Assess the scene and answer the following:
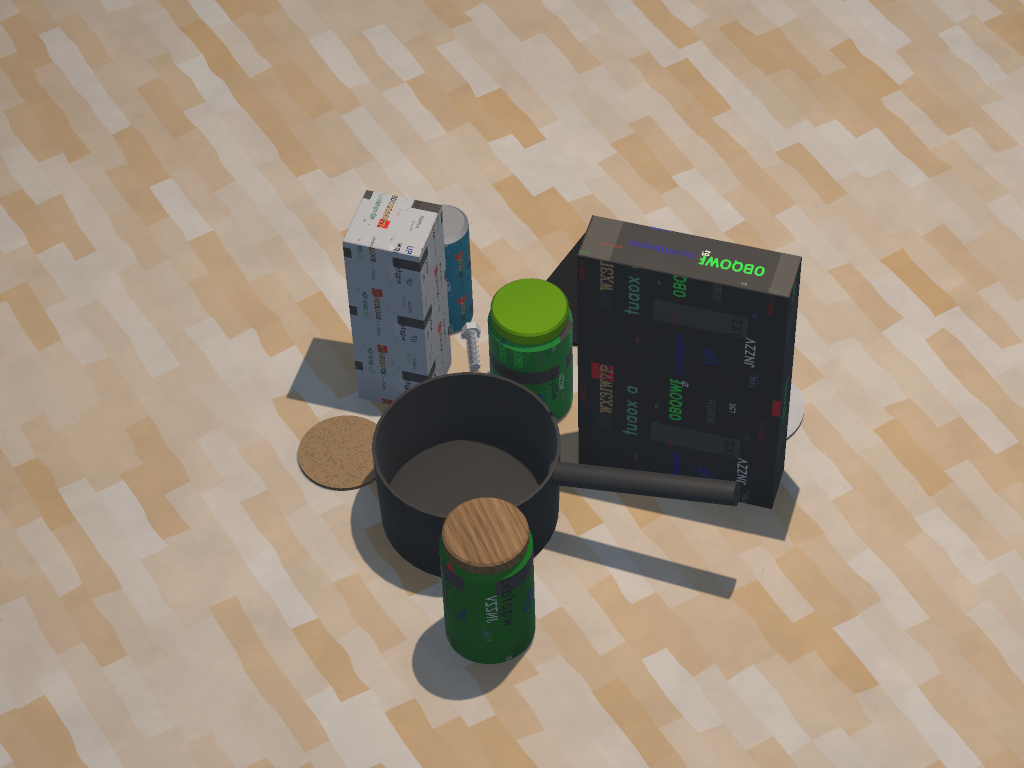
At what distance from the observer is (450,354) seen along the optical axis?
8.562ft

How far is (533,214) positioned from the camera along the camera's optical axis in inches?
108.18

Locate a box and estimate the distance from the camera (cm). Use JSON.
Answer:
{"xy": [397, 294], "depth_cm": 246.1}

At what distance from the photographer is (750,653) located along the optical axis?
239.6cm

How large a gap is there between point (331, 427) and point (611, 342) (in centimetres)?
32.6

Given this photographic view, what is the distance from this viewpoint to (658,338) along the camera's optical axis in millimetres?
2363

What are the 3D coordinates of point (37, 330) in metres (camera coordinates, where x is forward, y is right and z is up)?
(2.662, -0.466, 0.053)

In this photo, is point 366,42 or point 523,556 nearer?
point 523,556

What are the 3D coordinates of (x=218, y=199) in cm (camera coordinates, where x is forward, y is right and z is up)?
(277.2, -30.0, 18.9)

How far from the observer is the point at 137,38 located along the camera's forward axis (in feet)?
9.617

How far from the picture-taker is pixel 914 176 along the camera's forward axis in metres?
2.769

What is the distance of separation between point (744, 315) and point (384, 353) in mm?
389

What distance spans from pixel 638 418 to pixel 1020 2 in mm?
786

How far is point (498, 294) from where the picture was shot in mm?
2497

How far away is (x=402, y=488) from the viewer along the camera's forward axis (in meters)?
2.519

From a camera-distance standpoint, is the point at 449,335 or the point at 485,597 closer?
the point at 485,597

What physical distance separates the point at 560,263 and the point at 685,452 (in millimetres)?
307

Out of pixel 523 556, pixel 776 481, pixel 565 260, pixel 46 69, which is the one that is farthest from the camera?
pixel 46 69
